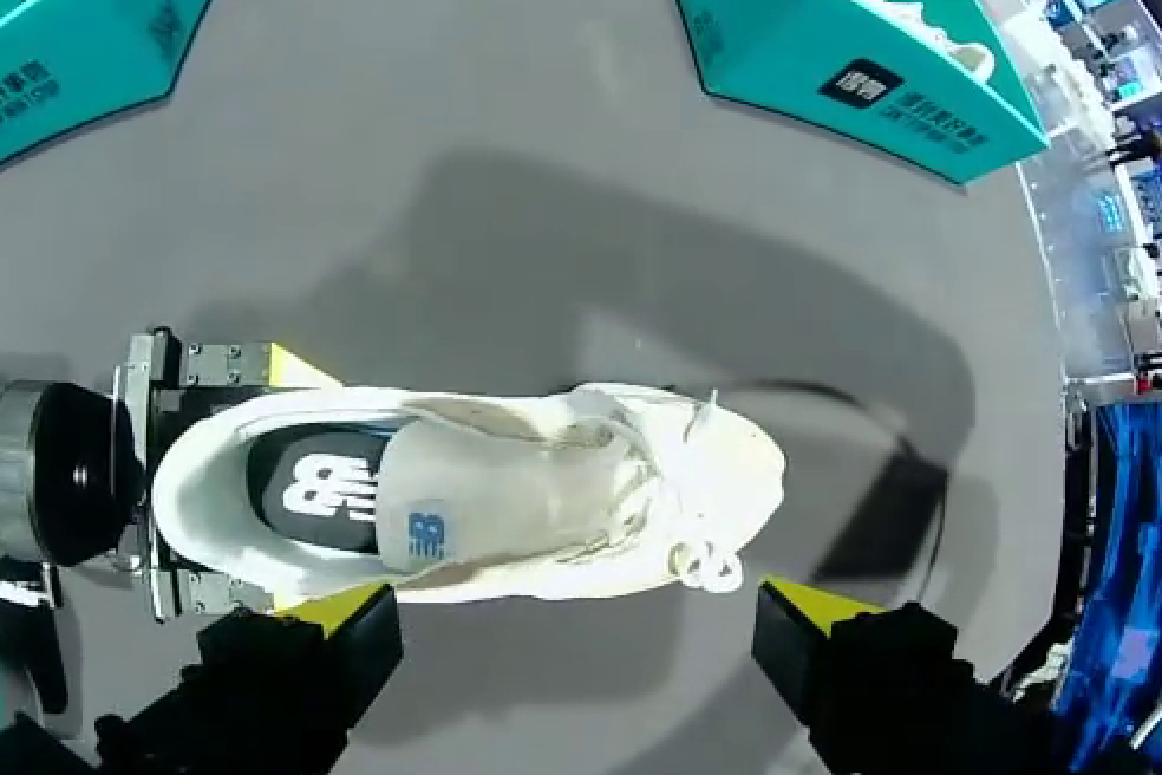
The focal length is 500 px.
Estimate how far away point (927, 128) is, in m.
0.31
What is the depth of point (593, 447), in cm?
19.5
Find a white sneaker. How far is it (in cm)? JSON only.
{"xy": [596, 490], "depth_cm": 19.4}
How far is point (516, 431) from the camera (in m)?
0.19
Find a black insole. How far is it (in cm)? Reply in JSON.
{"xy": [312, 478], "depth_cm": 19.8}
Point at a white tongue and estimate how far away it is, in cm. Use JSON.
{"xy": [464, 497], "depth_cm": 18.1}
